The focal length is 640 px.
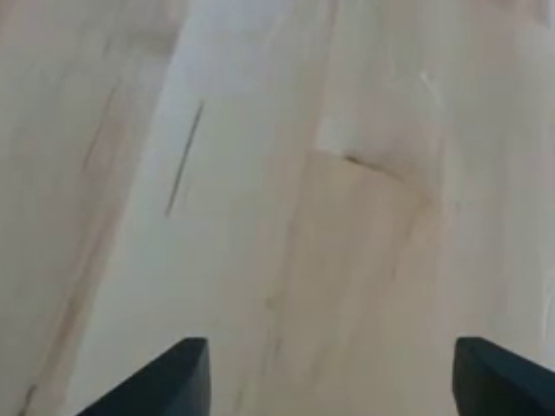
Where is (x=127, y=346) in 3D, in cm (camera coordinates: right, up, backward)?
(-3.5, -3.3, -14.9)

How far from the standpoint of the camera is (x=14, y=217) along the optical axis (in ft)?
0.506

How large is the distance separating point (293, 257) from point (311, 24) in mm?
83

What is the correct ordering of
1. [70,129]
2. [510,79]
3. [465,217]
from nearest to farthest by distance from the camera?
[70,129], [465,217], [510,79]

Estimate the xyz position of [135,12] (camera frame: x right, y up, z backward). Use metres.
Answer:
(-0.041, 0.057, -0.192)

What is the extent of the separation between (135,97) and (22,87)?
2.9cm

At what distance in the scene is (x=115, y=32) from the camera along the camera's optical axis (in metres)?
0.187

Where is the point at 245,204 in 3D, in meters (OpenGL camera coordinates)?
(-0.009, 0.001, -0.177)

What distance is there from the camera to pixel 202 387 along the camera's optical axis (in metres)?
0.090

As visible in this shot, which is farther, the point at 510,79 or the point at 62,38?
the point at 510,79

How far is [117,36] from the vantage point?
18.7 cm

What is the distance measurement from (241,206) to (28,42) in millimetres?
72

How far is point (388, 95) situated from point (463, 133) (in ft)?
0.095

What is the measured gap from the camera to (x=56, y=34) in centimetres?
18.0

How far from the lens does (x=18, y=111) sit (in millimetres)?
167

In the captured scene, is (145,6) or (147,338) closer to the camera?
(147,338)

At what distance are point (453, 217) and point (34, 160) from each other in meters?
0.122

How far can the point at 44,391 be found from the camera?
0.139m

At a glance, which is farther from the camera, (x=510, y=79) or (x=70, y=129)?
(x=510, y=79)

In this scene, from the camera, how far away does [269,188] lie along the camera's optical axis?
18.1 centimetres

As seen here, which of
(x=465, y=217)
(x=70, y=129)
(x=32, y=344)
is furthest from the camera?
(x=465, y=217)

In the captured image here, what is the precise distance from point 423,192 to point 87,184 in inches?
3.93

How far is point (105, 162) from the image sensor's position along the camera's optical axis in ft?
0.552
